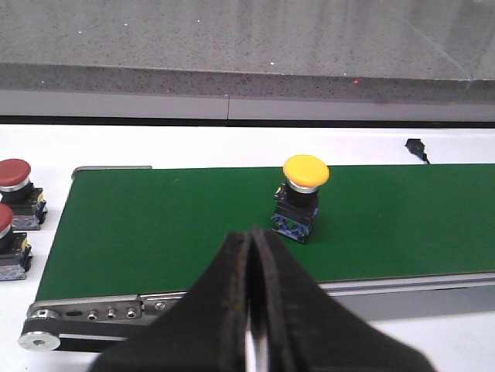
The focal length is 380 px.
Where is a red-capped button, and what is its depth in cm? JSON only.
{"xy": [14, 170], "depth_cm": 38.3}
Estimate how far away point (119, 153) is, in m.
0.532
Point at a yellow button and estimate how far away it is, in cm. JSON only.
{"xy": [306, 170], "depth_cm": 32.6}
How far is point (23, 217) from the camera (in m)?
0.407
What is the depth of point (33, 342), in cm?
27.5
